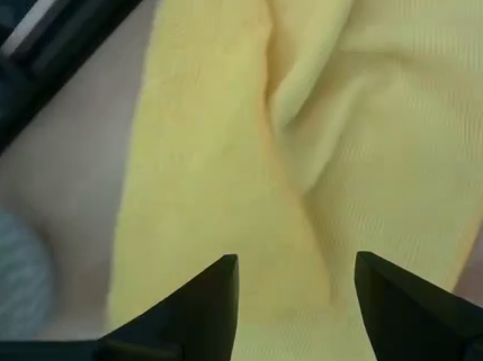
Is the fingertip distance to the yellow fabric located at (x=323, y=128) shorter than 64 millimetres? Answer yes or no. -> No
